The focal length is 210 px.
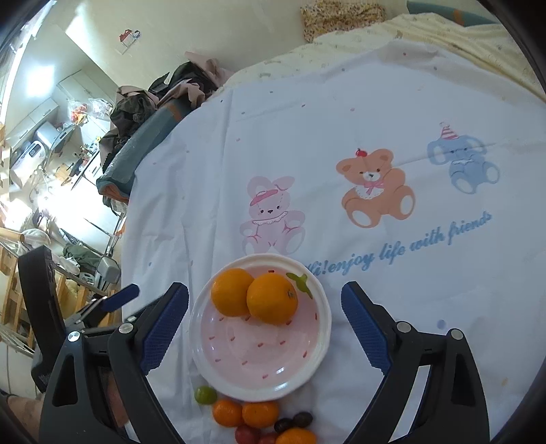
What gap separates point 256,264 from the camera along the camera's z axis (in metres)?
0.29

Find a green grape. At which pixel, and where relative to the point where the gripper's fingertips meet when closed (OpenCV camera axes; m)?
(205, 395), offset (-0.080, 0.189, 0.077)

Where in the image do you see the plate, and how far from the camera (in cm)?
[218,376], 21.8 cm

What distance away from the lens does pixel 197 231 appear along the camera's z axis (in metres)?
0.39

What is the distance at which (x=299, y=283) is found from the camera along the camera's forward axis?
25.5cm

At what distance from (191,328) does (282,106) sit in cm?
52.8

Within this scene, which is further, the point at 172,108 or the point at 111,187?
the point at 172,108

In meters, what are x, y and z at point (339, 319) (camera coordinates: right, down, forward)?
(0.083, 0.104, 0.210)

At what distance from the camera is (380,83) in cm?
35.8

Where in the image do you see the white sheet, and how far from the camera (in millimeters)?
(392, 102), 312 millimeters

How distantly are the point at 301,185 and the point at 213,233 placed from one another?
175 mm

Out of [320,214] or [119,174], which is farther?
[119,174]

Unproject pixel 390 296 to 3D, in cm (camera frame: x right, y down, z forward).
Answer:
(13.6, 7.5, 19.0)

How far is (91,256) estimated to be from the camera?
5.476ft

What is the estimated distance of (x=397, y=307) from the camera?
179mm

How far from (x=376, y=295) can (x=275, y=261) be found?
0.451 ft

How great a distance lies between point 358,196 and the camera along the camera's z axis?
26.9cm

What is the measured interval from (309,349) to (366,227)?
16.3 centimetres

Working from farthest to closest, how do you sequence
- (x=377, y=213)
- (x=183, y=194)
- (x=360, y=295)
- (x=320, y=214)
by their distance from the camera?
(x=183, y=194), (x=320, y=214), (x=377, y=213), (x=360, y=295)

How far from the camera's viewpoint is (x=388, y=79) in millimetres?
352
